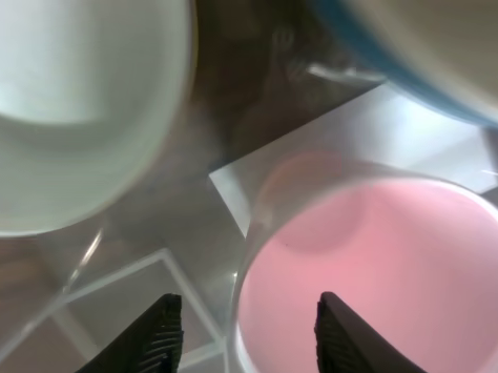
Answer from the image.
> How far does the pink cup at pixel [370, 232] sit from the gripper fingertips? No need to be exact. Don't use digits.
ten centimetres
